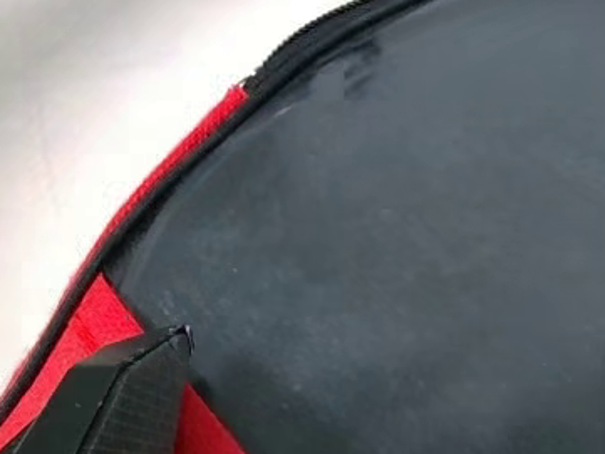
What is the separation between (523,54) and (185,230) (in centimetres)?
7.9

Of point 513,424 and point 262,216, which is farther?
point 262,216

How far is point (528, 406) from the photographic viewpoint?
10.0cm

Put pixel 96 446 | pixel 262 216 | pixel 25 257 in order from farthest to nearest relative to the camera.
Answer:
pixel 25 257 → pixel 262 216 → pixel 96 446

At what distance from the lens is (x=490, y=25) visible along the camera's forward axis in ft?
0.475

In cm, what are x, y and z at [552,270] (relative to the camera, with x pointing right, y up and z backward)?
(4.4, -0.8, -11.2)

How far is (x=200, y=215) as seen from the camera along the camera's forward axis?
0.129 m

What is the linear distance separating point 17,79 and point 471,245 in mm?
157

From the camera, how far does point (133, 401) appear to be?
7.8 centimetres

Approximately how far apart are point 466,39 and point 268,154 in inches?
1.98

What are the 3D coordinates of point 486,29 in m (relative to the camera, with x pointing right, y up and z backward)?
(0.040, 0.043, -0.145)

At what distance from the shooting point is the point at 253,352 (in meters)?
0.112

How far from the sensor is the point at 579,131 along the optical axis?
126 mm

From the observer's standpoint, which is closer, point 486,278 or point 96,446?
point 96,446

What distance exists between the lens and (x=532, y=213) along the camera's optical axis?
0.390ft

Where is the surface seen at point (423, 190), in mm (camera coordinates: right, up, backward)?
(23, 7, -125)

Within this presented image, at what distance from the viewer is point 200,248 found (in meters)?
0.125

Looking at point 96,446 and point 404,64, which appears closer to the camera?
point 96,446

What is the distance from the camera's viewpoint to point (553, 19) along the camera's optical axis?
0.143m

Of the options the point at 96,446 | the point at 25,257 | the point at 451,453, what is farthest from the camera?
the point at 25,257

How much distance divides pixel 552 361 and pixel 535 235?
24 mm

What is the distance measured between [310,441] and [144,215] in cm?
5.7

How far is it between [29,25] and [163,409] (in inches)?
6.94
